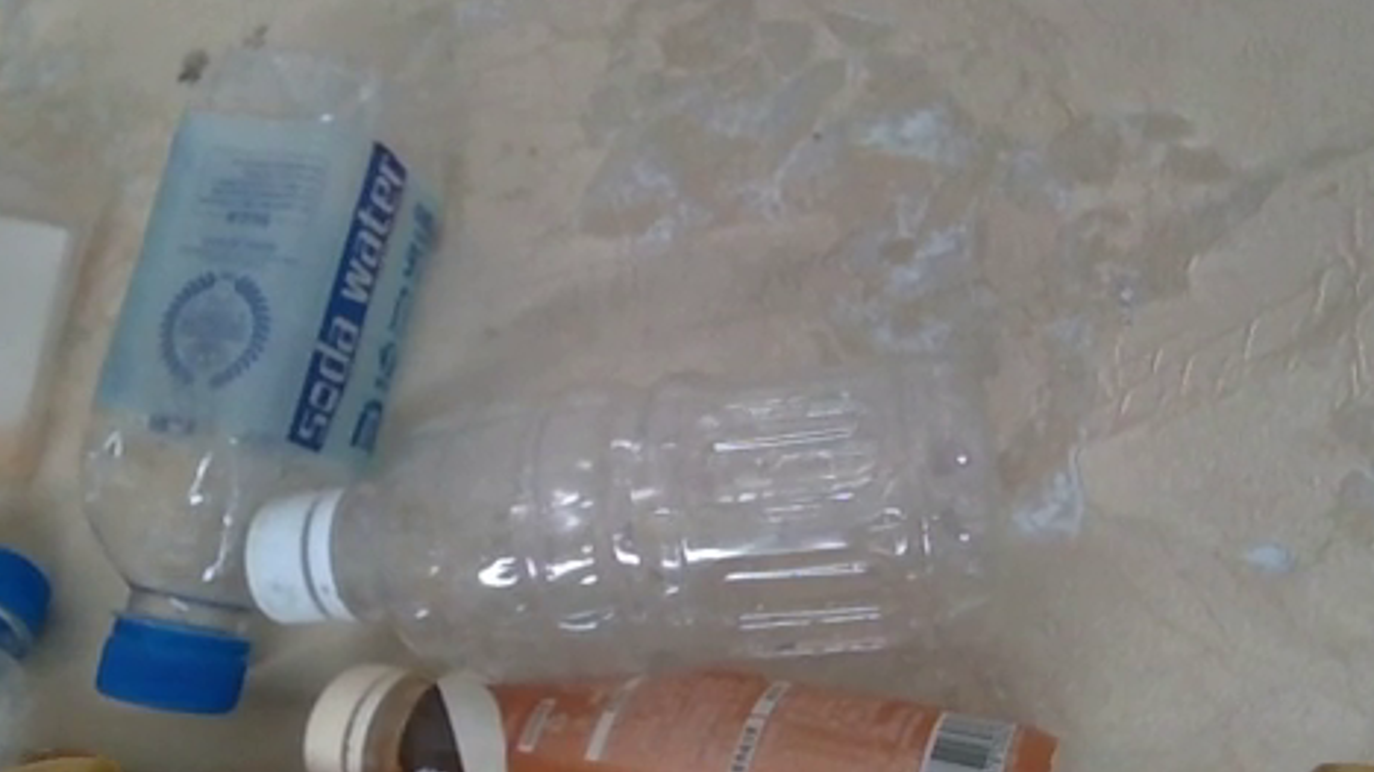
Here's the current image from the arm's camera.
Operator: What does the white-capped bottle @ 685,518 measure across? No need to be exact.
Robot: 6 centimetres
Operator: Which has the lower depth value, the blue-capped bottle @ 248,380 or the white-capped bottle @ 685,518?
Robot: The white-capped bottle
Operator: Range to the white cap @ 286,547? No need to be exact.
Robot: 26 centimetres
